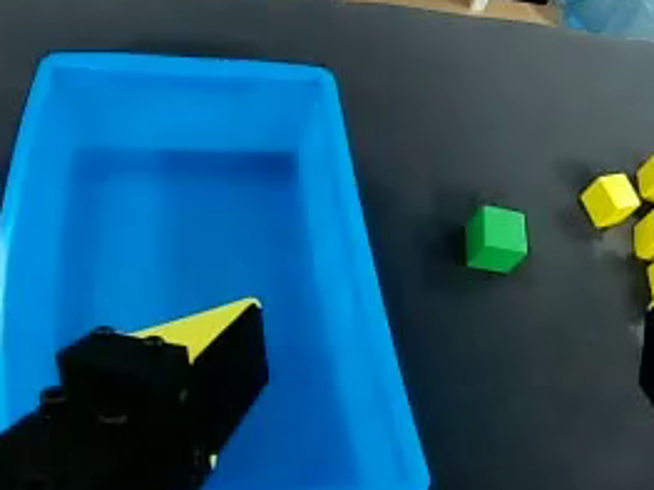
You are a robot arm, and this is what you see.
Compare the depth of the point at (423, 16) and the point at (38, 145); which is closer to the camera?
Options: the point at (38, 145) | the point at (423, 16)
the point at (38, 145)
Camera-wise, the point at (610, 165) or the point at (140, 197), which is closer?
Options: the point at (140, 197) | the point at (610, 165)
the point at (140, 197)
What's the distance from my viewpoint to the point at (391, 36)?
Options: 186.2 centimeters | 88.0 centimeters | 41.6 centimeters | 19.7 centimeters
41.6 centimeters
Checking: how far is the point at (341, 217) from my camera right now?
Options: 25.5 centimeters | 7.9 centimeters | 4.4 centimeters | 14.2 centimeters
25.5 centimeters
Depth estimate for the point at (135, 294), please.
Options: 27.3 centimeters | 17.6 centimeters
27.3 centimeters
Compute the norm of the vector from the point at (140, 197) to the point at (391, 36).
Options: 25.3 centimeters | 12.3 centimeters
25.3 centimeters
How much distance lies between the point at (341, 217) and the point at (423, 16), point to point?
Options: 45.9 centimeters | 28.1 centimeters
28.1 centimeters
